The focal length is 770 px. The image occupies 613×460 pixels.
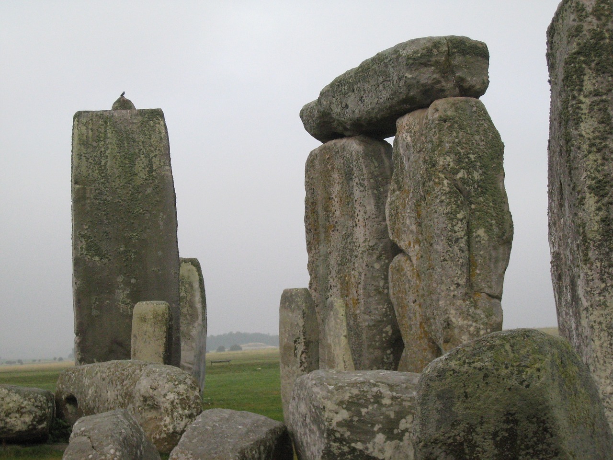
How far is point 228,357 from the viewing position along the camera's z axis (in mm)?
50094

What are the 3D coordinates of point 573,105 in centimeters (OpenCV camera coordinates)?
(151, -71, 437)

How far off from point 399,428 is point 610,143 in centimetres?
239

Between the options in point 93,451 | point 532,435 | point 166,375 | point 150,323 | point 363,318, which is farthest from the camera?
point 363,318

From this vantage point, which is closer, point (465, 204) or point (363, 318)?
point (465, 204)

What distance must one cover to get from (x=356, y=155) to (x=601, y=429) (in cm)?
713

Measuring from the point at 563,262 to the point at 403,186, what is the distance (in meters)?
5.14

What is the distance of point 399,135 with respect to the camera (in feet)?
32.3

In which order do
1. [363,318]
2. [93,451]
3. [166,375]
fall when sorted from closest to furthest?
[93,451]
[166,375]
[363,318]

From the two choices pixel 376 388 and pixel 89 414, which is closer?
pixel 376 388

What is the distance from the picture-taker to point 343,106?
35.8ft

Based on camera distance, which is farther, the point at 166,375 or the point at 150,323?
the point at 150,323

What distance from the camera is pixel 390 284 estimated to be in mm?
9984

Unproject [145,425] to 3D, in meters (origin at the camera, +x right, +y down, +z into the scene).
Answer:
(-1.42, 1.73, 6.83)

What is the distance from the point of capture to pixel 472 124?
354 inches

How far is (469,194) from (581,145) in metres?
4.53

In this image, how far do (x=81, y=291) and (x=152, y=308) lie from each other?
4.41 feet

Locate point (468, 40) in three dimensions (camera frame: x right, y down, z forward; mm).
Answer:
(1970, -2314, 9414)

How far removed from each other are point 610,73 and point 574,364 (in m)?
1.62

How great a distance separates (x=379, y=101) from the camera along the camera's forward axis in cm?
1009

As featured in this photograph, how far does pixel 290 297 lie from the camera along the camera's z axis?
28.6ft

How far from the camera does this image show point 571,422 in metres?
3.94

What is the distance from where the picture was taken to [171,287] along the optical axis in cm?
983
